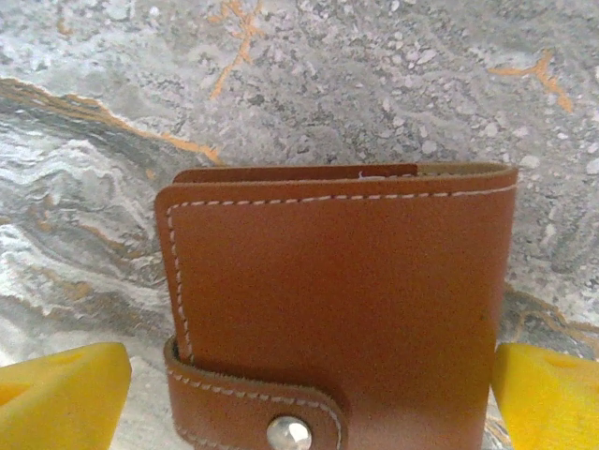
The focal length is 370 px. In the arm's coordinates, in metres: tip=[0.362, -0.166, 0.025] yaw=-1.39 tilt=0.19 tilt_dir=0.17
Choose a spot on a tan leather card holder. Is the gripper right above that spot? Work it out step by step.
Tan leather card holder: pixel (335, 290)
Where the gripper would land: (309, 364)
Error right in the image ≈ 0.006 m
Error up in the image ≈ 0.026 m
Image right, in the arm's axes = (cos(yaw), sin(yaw)) = (cos(-1.39), sin(-1.39)) = (0.180, -0.984)
Image up, in the arm's axes = (-sin(yaw), cos(yaw)) = (0.984, 0.180)
Move = error right * image right + error up * image up = 0.006 * (0.180, -0.984) + 0.026 * (0.984, 0.180) = (0.027, -0.001) m
New position = tip + move = (0.362, -0.166) + (0.027, -0.001) = (0.389, -0.167) m
Length of the move = sqrt(0.027^2 + (-0.001)^2) = 0.027 m
Lined up (within 0.02 m)? 0.027 >= 0.02, so no
